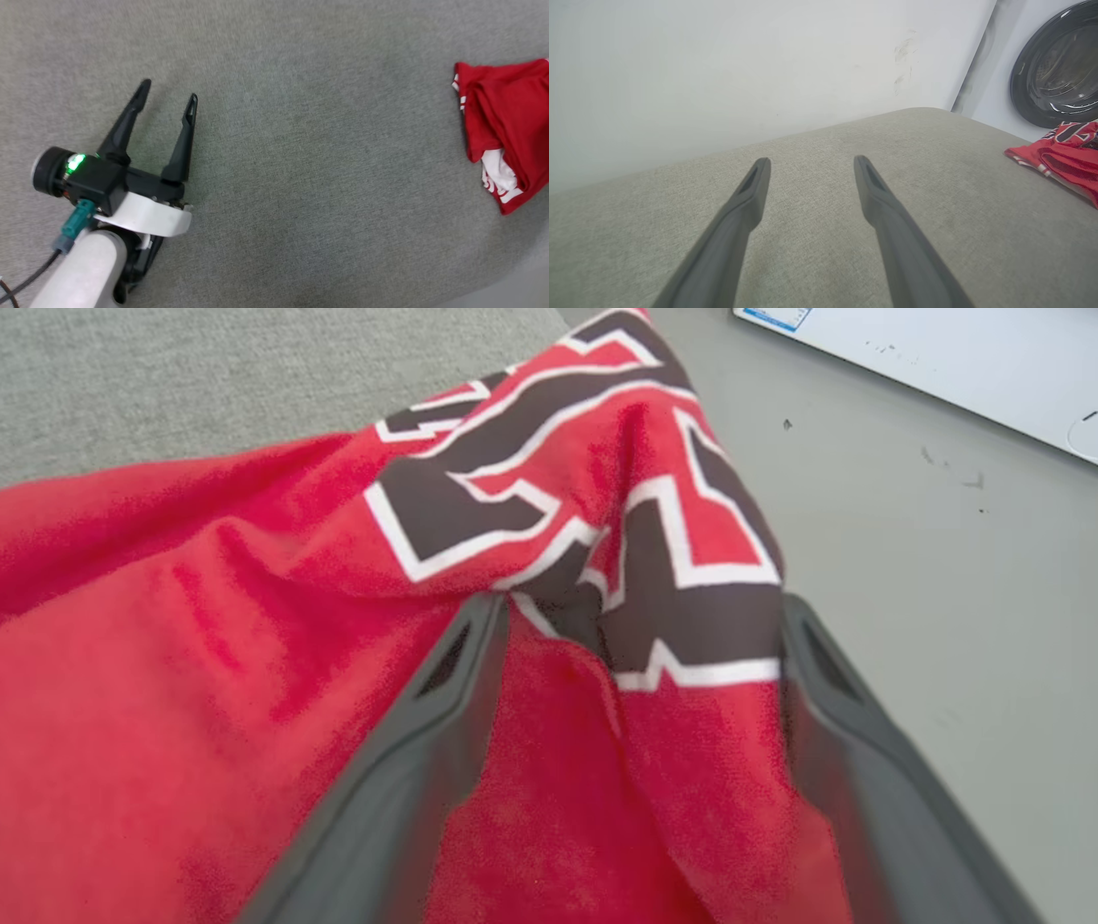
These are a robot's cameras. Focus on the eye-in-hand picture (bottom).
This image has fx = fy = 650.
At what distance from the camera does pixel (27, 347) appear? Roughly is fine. Roughly 15 cm.
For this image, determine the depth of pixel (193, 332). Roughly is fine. Roughly 16 cm.
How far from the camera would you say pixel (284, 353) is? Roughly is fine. Roughly 17 cm.
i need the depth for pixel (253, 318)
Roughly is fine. Roughly 17 cm.
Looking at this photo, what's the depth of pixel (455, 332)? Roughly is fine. Roughly 18 cm.
